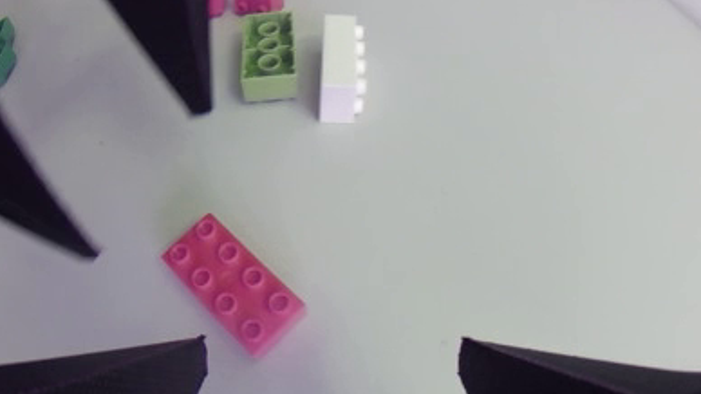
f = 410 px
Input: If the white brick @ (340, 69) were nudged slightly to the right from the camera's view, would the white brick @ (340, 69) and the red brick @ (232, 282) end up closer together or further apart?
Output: further apart
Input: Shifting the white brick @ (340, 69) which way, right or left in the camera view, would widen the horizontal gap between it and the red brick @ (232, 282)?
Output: right
